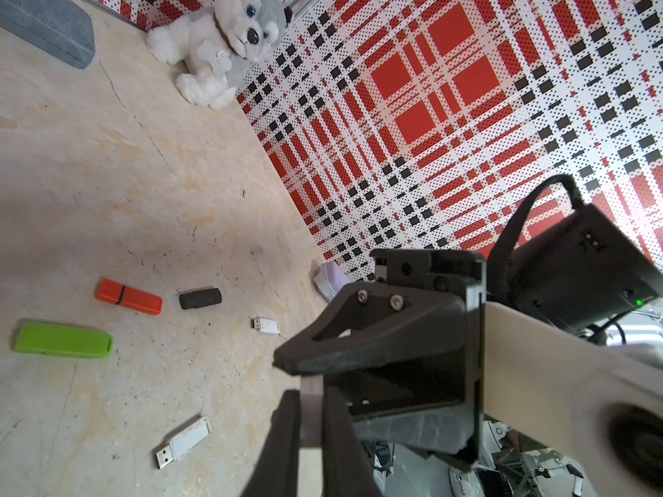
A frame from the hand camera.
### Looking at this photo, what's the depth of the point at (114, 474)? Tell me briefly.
Its depth is about 7.7 inches.

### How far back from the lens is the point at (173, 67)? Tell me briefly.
Maybe 19.0 inches.

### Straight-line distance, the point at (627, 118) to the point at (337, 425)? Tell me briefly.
My estimate is 33.1 inches.

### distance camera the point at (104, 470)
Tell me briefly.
It's about 7.5 inches away.

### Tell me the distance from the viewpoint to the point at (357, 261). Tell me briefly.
Somewhere near 31.7 inches.

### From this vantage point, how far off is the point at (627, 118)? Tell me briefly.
It's roughly 23.8 inches from the lens.

